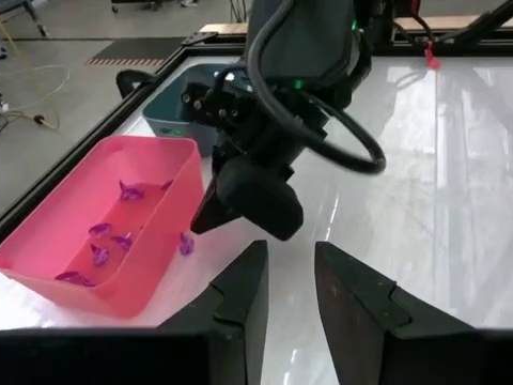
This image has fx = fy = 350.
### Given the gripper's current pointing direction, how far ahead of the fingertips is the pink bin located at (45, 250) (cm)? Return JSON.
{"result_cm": 19.6}

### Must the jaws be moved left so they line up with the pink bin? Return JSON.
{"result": true}

